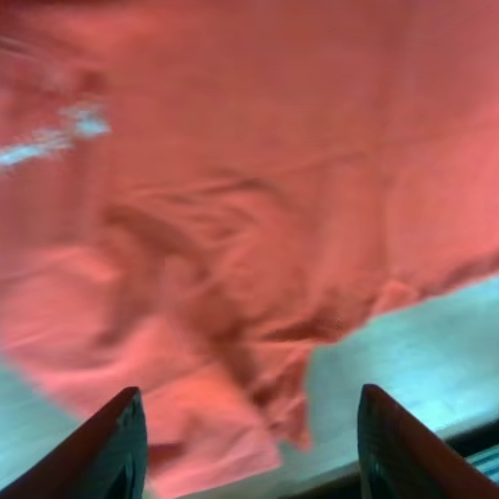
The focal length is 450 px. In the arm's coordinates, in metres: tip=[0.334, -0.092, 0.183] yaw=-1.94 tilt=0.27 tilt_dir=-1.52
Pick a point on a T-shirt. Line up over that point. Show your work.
T-shirt: pixel (205, 175)
Spot straight below the gripper: (175, 200)
Error right in the picture ≈ 0.019 m
Error up in the picture ≈ 0.015 m
Picture right, in the arm's axes = (cos(yaw), sin(yaw)) = (cos(-1.94), sin(-1.94)) = (-0.361, -0.933)
Picture up, in the arm's axes = (-sin(yaw), cos(yaw)) = (0.933, -0.361)
Move = error right · picture right + error up · picture up = 0.019 · (-0.361, -0.933) + 0.015 · (0.933, -0.361) = (0.007, -0.023) m
Goal = tip + move = (0.334, -0.092) + (0.007, -0.023) = (0.341, -0.115) m
Length of the move = √(0.007² + (-0.023)²) = 0.024 m
Lined up already (within 0.02 m)? 0.024 ≥ 0.02, so no
